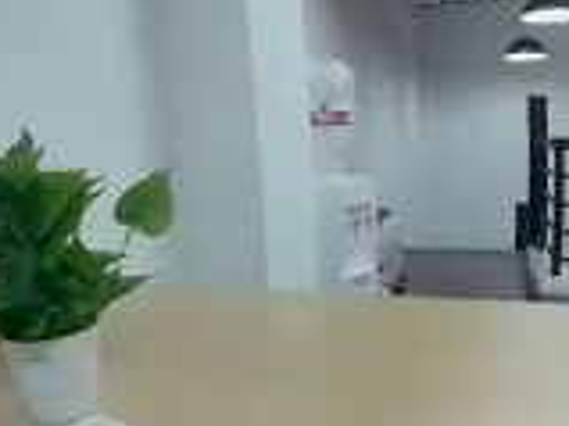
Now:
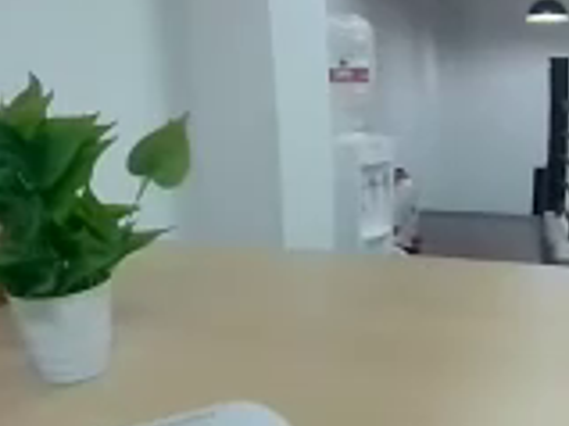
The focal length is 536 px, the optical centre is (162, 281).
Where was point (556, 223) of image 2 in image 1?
[538, 258]
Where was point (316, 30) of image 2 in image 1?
[297, 76]
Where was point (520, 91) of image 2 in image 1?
[500, 129]
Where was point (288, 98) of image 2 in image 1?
[270, 143]
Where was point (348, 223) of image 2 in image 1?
[332, 264]
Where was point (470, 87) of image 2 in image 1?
[450, 127]
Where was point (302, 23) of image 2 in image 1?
[283, 69]
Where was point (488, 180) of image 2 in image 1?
[470, 218]
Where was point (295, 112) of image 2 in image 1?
[277, 157]
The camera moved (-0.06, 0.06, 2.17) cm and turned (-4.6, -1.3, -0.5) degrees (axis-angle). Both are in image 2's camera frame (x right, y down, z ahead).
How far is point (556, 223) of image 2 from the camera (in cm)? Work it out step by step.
In image 1: (538, 258)
Lens distortion: too large to triangulate
Estimated depth ≈ 339.6 cm
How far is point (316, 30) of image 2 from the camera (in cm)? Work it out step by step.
In image 1: (297, 76)
Lens distortion: too large to triangulate
Estimated depth ≈ 160.2 cm
